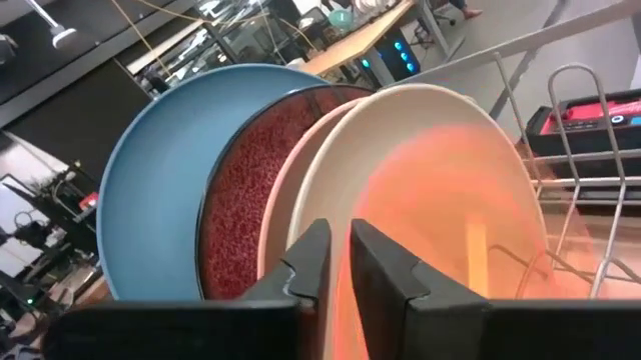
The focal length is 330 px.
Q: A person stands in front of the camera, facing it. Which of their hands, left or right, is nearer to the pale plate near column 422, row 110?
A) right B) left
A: B) left
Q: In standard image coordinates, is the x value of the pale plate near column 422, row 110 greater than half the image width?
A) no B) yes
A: B) yes
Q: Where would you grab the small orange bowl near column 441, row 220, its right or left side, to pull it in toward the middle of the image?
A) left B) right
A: A) left
